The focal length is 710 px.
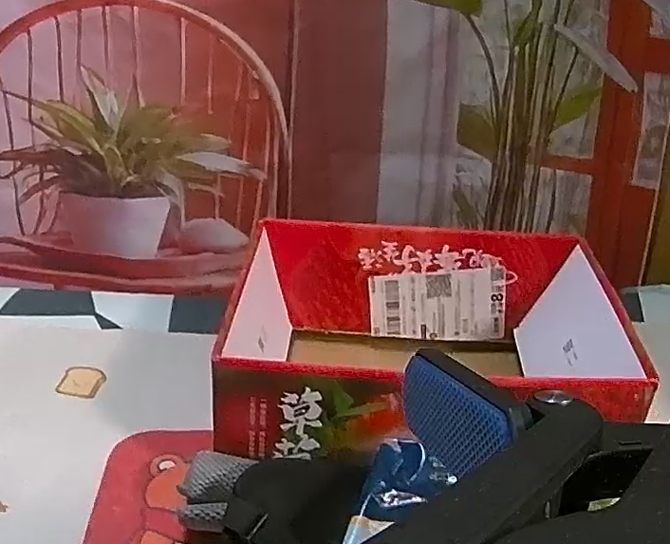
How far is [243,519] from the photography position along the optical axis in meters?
0.428

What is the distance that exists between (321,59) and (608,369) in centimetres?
48.4

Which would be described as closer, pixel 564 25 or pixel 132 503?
pixel 132 503

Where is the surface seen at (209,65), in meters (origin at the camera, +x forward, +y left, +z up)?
(0.792, 0.142, 0.238)

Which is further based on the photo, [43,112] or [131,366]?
[43,112]

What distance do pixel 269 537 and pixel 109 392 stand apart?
0.267 metres

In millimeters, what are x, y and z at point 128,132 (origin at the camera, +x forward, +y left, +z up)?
(823, 248, 168)

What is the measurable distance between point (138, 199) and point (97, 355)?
25.9cm

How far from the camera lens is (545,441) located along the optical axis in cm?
9.2

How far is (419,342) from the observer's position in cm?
70.0

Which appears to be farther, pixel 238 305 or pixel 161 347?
pixel 161 347

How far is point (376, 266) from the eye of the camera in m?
0.671

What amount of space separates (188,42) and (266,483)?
0.530 metres

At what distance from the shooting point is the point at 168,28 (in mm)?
767

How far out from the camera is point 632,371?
0.483m

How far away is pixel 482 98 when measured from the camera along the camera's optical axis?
83.4cm

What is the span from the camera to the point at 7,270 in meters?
0.904

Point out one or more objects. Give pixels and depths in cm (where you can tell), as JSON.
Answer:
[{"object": "red box", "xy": [433, 345]}, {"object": "bear", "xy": [148, 497], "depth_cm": 51.7}, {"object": "tablecloth", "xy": [34, 402], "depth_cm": 59.7}, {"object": "grey knit cloth", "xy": [214, 482], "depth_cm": 47.4}, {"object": "blue shiny packet", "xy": [395, 473], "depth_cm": 43.1}]
